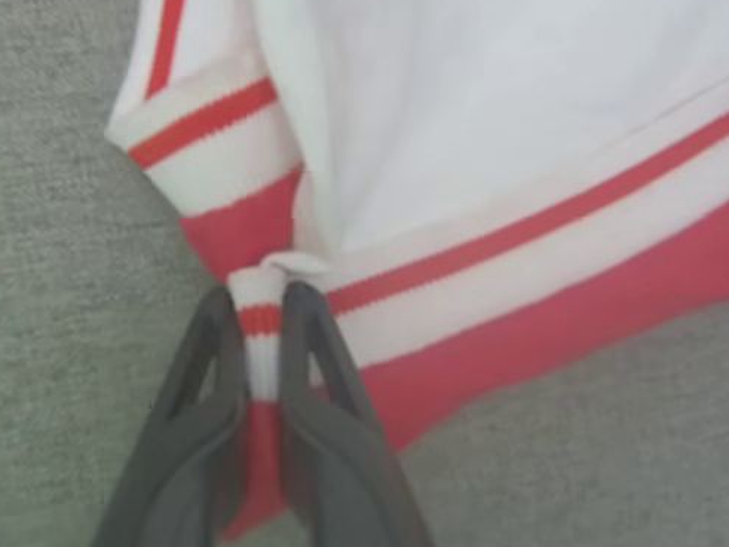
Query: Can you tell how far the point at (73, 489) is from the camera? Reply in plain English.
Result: 4.2 in.
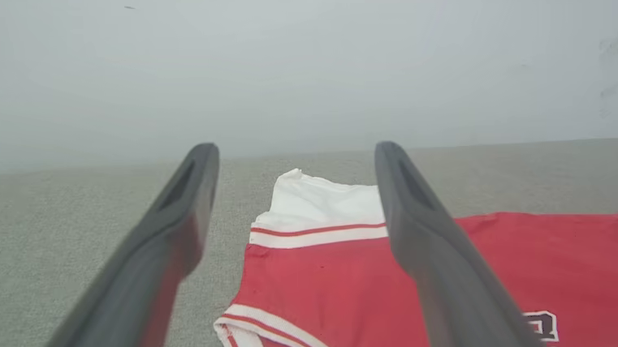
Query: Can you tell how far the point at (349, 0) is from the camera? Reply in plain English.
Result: 22.4 in.
